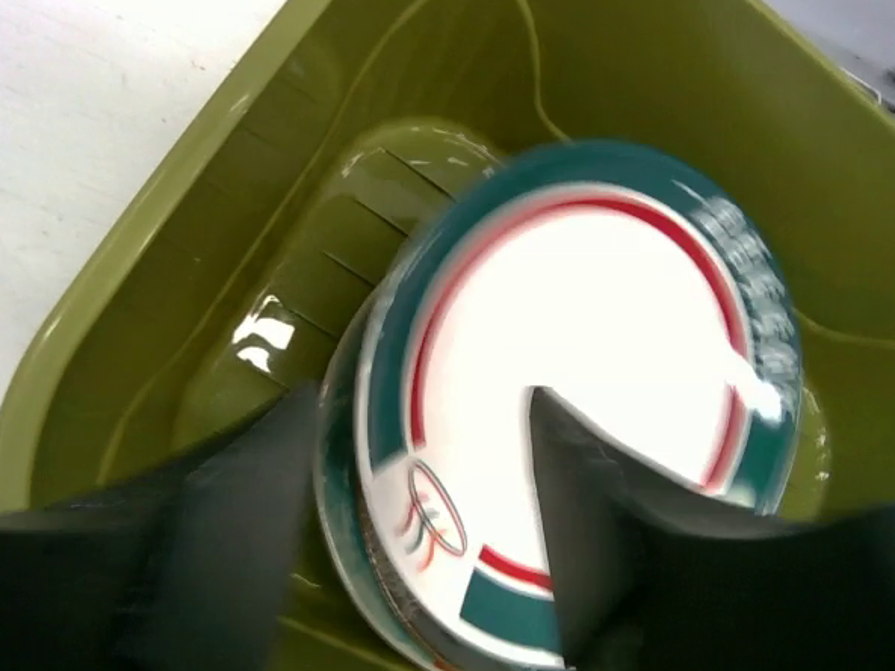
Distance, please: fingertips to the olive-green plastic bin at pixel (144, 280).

2.8 inches

